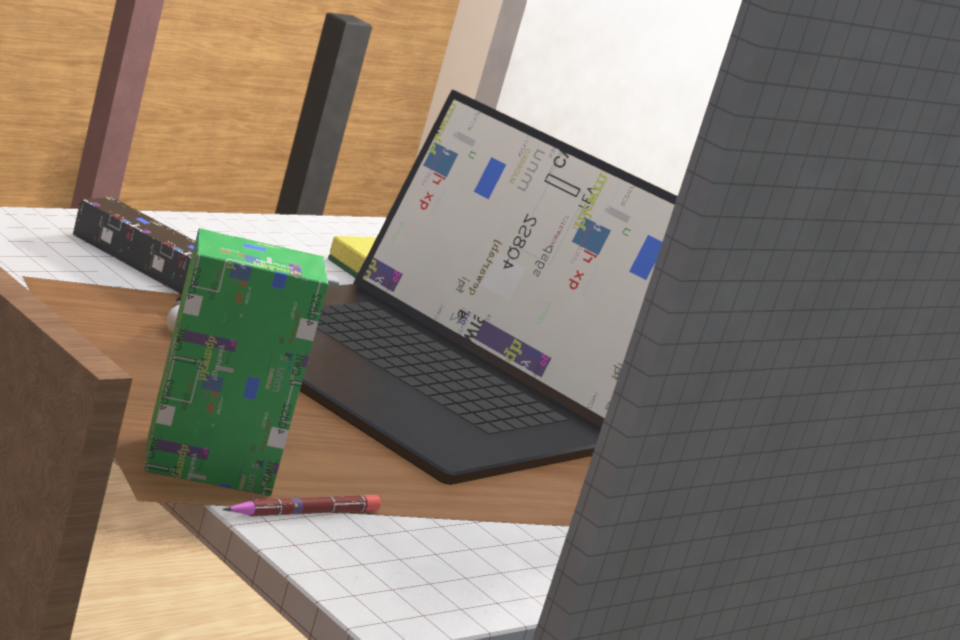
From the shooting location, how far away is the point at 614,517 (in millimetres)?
1059

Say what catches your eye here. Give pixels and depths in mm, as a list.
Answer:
- marker (307, 505): 1367 mm
- laptop (491, 301): 1775 mm

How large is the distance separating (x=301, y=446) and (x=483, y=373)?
0.28 meters

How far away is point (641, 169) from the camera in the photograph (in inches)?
135.29

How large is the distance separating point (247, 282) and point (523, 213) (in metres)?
0.50

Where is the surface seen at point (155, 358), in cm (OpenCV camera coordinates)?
(-27.4, 3.2, 157.3)

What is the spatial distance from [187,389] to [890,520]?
50.4 cm

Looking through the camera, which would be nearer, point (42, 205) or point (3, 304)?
point (3, 304)

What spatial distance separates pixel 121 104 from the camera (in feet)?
9.38

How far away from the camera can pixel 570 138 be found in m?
3.28

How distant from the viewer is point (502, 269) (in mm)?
1776

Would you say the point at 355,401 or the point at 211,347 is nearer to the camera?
the point at 211,347

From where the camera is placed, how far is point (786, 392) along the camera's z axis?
1120 mm

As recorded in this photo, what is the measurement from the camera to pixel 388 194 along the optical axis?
5.48 metres

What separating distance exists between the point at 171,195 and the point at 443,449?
11.555 ft

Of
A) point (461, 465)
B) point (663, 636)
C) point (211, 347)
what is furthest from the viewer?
point (461, 465)

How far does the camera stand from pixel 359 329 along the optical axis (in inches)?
68.66

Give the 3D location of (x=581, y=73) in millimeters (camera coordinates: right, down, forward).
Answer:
(175, -426, 3225)
